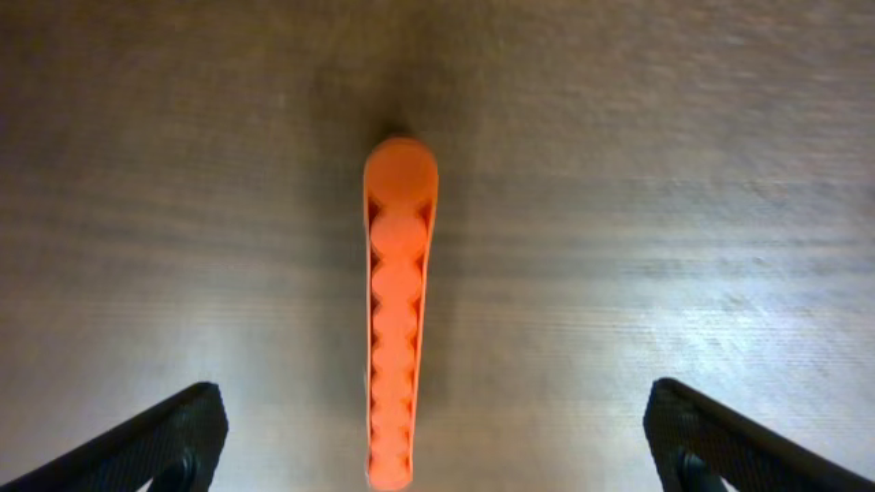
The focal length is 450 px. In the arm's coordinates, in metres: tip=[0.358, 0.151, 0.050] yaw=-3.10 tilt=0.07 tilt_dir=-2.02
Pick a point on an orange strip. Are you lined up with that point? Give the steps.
Orange strip: pixel (402, 166)
Going straight down, the gripper lands at: (432, 284)
Gap right in the image ≈ -0.007 m
Gap up in the image ≈ 0.044 m
Image right, in the arm's axes = (cos(yaw), sin(yaw)) = (cos(-3.10), sin(-3.10)) = (-0.999, -0.042)
Image up, in the arm's axes = (-sin(yaw), cos(yaw)) = (0.042, -0.999)
Move = gap right × image right + gap up × image up = -0.007 × (-0.999, -0.042) + 0.044 × (0.042, -0.999) = (0.009, -0.044) m
Target = tip + move = (0.358, 0.151) + (0.009, -0.044) = (0.367, 0.107) m
Length of the move = √(0.009² + (-0.044)²) = 0.045 m
Lined up (within 0.02 m)? 0.045 ≥ 0.02, so no
